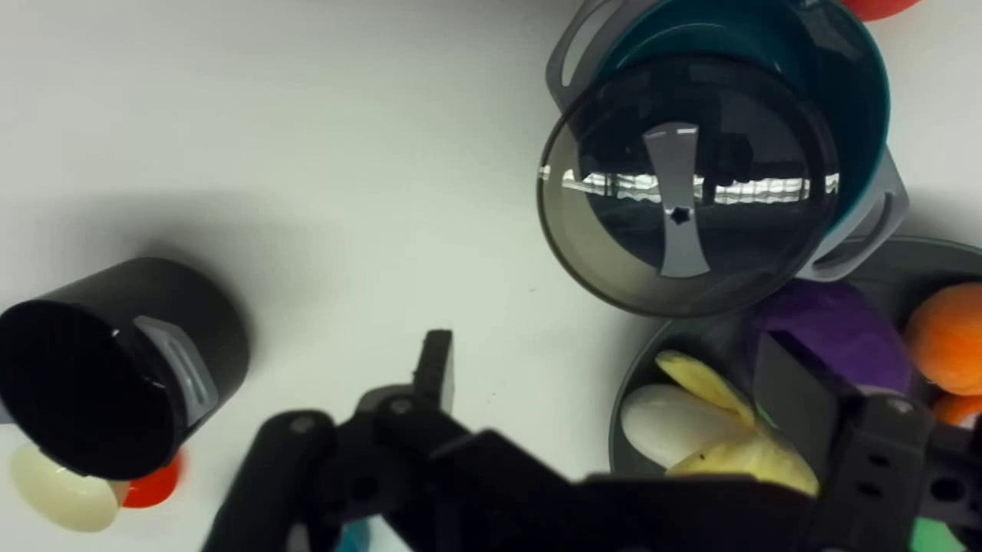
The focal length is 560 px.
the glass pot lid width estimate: 0.111 metres
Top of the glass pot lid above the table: 0.097 metres
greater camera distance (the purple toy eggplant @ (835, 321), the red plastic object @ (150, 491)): The red plastic object
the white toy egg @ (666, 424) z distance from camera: 0.302 metres
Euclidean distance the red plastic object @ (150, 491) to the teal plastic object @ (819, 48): 0.502 metres
